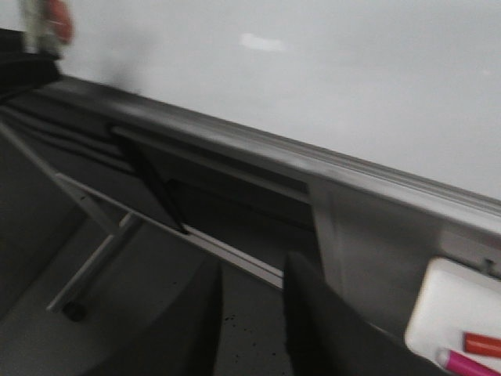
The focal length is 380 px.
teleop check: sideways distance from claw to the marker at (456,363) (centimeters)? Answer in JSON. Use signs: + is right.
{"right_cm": 15.5}
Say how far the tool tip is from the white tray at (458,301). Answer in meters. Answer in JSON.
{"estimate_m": 0.274}
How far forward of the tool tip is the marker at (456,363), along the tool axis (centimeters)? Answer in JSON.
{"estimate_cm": 12.4}
